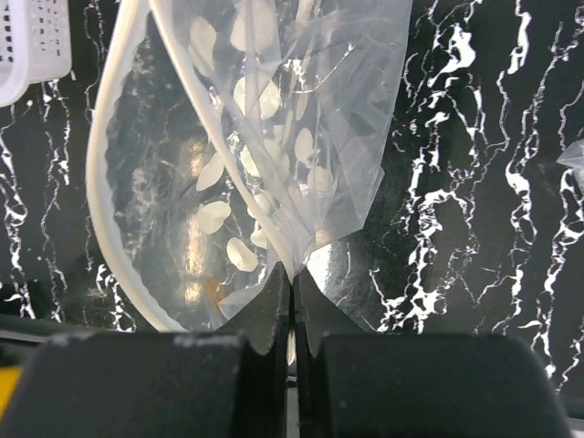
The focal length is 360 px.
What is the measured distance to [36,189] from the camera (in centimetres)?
39.8

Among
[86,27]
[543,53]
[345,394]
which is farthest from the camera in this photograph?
[86,27]

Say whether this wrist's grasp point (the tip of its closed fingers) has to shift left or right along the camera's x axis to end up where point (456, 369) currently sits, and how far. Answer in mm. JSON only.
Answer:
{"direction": "right", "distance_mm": 16}

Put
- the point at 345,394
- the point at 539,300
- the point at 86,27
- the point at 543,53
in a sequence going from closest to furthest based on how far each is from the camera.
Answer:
the point at 345,394 → the point at 543,53 → the point at 86,27 → the point at 539,300

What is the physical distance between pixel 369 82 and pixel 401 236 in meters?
0.159

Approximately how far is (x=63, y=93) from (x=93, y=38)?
6.6 centimetres

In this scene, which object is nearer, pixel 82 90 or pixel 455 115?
pixel 455 115

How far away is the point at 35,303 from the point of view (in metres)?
0.433

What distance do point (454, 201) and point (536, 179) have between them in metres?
0.081

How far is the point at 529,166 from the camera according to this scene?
35.0 centimetres

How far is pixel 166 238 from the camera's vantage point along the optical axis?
0.389m

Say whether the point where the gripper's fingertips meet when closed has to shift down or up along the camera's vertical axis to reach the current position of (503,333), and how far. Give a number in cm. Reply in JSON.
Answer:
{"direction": "down", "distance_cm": 10.3}

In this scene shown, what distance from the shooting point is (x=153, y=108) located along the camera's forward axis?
0.365 metres

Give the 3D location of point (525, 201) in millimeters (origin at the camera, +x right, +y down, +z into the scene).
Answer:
(232, -22, 358)

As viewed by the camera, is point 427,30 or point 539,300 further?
point 539,300

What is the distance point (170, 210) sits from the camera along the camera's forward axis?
38.5 cm

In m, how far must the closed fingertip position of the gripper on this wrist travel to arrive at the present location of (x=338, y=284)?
0.256

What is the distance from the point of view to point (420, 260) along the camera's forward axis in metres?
0.381

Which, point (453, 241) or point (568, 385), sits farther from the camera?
point (568, 385)

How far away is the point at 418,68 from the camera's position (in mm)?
338

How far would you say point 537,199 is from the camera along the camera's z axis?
0.357 meters

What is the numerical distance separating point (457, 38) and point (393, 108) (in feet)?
0.273

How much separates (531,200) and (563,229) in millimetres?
47

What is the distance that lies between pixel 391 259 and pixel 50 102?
0.399 meters

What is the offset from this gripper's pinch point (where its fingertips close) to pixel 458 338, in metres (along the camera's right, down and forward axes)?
(0.017, -0.008, -0.115)

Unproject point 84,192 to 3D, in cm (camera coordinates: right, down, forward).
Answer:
(-23.5, -3.3, 39.4)

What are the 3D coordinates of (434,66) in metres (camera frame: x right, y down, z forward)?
(0.132, -0.149, 0.336)
